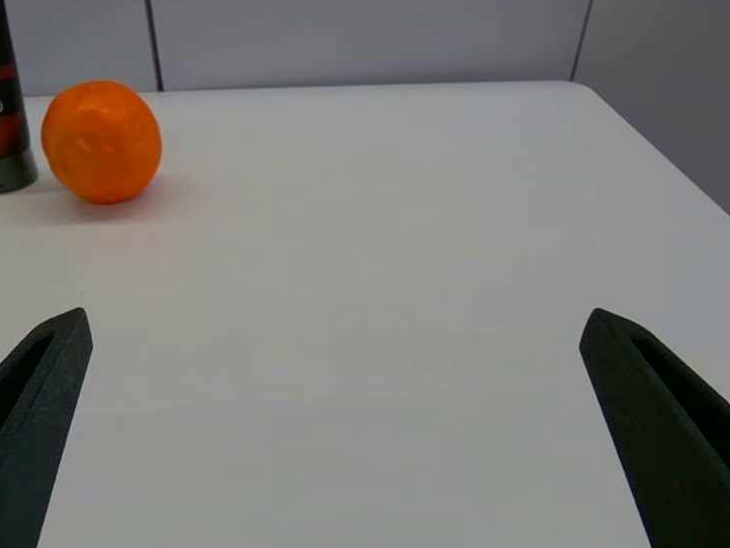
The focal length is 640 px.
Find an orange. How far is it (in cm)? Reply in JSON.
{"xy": [99, 131], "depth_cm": 38.6}
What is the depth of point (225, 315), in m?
0.333
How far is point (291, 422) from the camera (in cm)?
27.1
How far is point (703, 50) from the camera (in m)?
0.606
